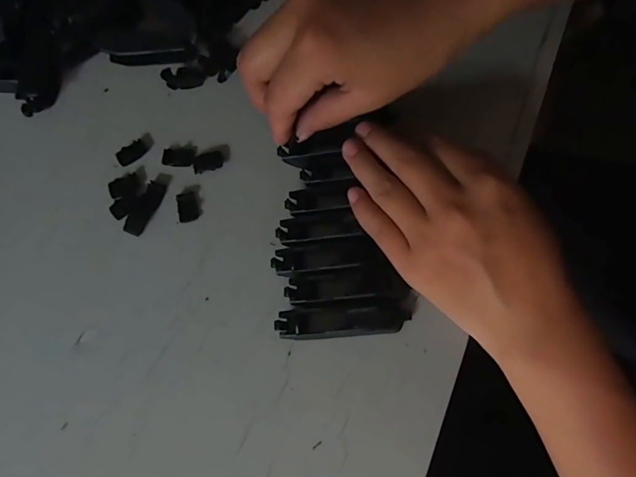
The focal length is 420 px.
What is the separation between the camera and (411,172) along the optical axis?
0.220m

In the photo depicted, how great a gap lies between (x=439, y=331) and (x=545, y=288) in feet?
0.197

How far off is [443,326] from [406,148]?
103mm

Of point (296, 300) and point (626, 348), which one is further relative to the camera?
point (626, 348)

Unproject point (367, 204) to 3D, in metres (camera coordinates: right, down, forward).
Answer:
(0.027, -0.019, 0.233)

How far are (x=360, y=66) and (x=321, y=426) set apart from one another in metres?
0.190

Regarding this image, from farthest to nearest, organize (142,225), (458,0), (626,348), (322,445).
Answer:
(626,348)
(142,225)
(322,445)
(458,0)

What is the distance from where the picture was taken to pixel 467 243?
20.2cm

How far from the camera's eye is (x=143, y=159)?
0.288 metres

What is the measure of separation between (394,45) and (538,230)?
0.374 feet

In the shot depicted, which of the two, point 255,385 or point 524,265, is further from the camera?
point 255,385

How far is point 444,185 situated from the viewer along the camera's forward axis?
0.209m

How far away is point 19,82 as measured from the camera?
30.3 cm

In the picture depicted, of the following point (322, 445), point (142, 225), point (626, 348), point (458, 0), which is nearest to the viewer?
point (458, 0)

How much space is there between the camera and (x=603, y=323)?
40.5 centimetres

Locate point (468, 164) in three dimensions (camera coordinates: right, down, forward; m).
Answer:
(0.075, -0.037, 0.210)

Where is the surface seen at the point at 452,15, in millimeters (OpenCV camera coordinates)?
(63, -105, 197)

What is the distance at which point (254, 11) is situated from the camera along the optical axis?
318 mm

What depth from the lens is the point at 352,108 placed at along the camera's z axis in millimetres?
225

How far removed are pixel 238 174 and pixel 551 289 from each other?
19.8cm

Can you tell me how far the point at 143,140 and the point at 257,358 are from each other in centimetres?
17.2

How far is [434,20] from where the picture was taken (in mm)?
196

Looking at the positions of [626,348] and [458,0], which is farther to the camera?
[626,348]
